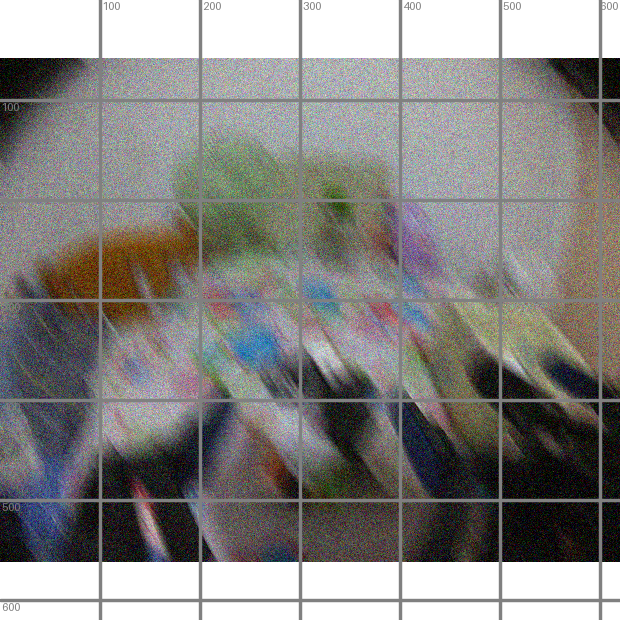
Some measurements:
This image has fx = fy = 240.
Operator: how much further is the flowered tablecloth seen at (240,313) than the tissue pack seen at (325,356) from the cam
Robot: 167 mm
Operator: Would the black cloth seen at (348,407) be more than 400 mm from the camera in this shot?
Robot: No
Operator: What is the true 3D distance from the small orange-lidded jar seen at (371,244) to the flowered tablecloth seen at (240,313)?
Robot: 411 mm
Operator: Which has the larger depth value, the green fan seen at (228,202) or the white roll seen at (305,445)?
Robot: The green fan
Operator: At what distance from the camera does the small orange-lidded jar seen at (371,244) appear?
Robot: 612 mm
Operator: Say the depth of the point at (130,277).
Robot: 646 mm
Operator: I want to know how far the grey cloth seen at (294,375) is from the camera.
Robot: 229 mm
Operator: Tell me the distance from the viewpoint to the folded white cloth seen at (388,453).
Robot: 157 mm
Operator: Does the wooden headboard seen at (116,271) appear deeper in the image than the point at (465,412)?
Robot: Yes
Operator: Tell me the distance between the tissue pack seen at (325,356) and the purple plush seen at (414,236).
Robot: 495 mm
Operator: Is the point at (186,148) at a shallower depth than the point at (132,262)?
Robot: Yes
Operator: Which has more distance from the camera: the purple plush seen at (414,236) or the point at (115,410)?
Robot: The purple plush seen at (414,236)
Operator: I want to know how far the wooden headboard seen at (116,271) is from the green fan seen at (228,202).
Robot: 583 mm
